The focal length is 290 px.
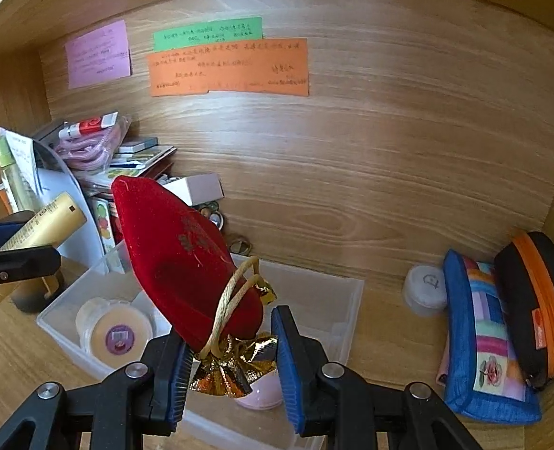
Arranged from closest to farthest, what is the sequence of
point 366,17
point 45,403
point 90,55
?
point 45,403 < point 366,17 < point 90,55

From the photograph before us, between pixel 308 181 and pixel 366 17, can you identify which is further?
pixel 308 181

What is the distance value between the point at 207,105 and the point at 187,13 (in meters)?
0.123

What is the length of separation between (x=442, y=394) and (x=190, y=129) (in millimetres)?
423

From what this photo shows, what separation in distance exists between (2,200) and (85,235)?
0.211 metres

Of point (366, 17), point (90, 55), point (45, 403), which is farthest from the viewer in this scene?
point (90, 55)

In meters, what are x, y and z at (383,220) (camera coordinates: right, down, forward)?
(0.129, -0.007, 0.338)

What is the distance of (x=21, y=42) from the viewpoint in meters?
0.225

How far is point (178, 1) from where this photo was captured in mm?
259

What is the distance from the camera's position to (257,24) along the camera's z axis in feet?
0.859

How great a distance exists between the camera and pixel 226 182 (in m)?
0.381

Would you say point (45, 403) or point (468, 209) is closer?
point (45, 403)

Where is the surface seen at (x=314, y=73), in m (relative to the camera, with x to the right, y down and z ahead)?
(0.044, -0.158, 0.279)

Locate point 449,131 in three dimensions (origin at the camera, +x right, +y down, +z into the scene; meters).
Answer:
(0.184, -0.098, 0.261)

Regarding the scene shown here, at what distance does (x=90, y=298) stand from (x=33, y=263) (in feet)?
0.482

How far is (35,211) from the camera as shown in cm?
34.8

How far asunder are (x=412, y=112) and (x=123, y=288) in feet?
1.219

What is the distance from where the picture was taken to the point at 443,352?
0.263 meters

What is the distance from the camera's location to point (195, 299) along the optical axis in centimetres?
9.5

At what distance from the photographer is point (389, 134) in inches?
11.32

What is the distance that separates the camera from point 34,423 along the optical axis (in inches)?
1.59

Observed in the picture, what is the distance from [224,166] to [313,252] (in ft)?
0.530

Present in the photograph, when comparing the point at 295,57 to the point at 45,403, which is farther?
the point at 295,57
